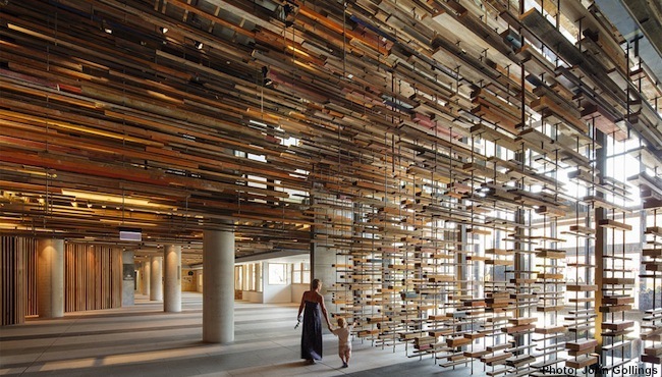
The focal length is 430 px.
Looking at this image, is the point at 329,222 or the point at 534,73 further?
the point at 329,222

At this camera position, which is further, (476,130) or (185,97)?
(185,97)

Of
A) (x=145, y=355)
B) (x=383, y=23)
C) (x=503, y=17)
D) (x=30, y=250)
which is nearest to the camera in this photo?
(x=503, y=17)

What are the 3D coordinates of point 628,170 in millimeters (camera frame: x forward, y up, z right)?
(7973, 328, 5489)

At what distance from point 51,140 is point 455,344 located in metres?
5.63

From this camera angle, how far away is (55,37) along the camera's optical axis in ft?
14.2

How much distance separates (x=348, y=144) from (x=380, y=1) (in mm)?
2996

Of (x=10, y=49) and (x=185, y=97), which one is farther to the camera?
(x=185, y=97)

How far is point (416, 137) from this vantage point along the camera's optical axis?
5859 mm

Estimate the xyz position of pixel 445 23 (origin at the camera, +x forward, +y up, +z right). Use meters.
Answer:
(3.74, 1.42, 0.99)

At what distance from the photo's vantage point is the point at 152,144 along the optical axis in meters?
5.72

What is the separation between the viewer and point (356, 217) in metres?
10.2

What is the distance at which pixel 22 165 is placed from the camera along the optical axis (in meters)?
5.37

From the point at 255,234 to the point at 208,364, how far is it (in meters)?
3.11

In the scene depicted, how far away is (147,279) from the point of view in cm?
3534

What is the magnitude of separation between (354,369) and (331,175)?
10.8 ft

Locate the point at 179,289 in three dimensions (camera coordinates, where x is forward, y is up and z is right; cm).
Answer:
(1680, -393, -587)

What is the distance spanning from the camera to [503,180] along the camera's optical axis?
19.2 ft

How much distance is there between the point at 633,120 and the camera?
13.5 feet

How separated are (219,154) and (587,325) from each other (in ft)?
18.6

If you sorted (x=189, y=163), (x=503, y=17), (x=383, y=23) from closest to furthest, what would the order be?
1. (x=503, y=17)
2. (x=383, y=23)
3. (x=189, y=163)

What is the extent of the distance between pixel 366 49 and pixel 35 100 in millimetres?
3889

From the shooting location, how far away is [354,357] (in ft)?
25.5
